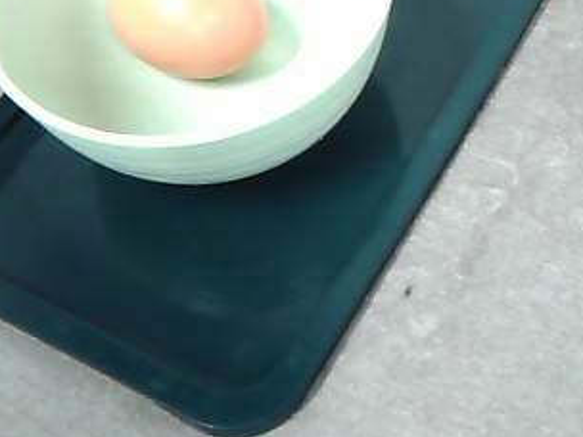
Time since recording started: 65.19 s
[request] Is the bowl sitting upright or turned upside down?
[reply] The bowl is sitting upright.
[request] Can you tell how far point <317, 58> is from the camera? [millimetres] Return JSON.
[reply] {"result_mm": 321}
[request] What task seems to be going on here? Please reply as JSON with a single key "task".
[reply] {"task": "possibly placing an egg in a bowl or picking it up from there"}
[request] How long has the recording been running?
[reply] The recording has been running for 65.19 s.
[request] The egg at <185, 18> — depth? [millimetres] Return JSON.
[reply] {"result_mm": 298}
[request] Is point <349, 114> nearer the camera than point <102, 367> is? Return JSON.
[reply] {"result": false}
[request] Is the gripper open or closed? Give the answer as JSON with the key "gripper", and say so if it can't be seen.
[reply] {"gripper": "not visible"}
